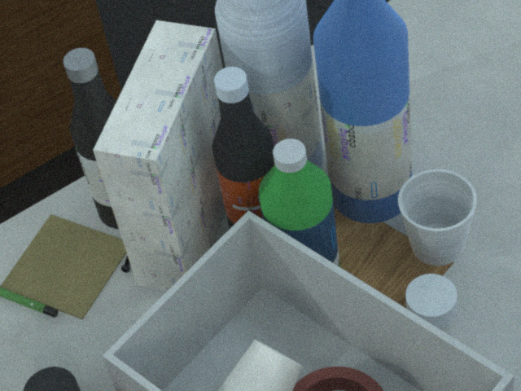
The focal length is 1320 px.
Q1. From where this photo was taken, how far away is the box near (x=165, y=154)? I need it in centimeters. A rough figure will do.
A1. 120 centimetres

Q2. From where this photo was taken, how far away is the bottle near (x=299, y=199)? I need it in centimeters. A rough figure will do.
A2. 122 centimetres

Q3. From where this photo was taken, how far away is the cap near (x=432, y=299)? I need it in centimeters. A rough figure will do.
A3. 128 centimetres

